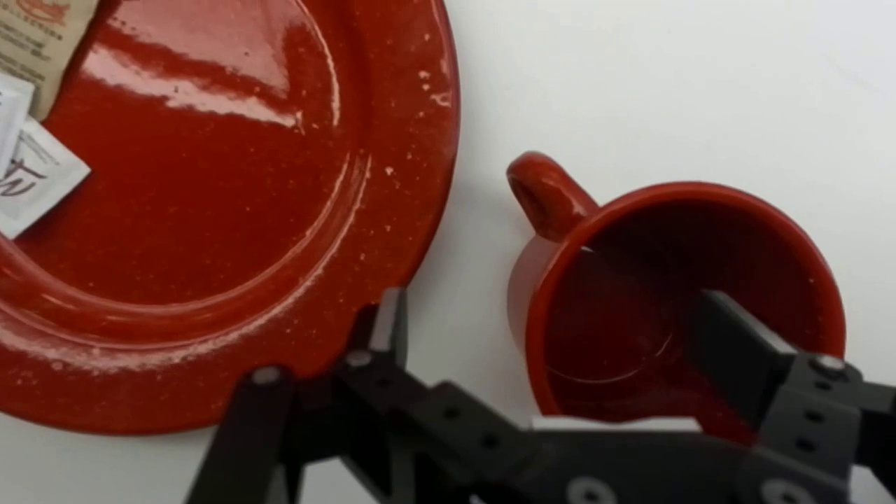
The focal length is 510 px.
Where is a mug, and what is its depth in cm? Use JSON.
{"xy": [615, 316], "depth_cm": 22.5}
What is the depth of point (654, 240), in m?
0.219
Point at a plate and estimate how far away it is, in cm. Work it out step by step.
Position in the image: (391, 190)
Edge pixels: (45, 217), (441, 217)
Apparent span = 441 - 45 = 396 px
True span ≈ 16.7 cm
Depth = focal length · true span / apparent span = 510 · 16.7 / 396 = 21.5 cm
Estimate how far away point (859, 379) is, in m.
0.120
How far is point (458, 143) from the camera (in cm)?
20.4
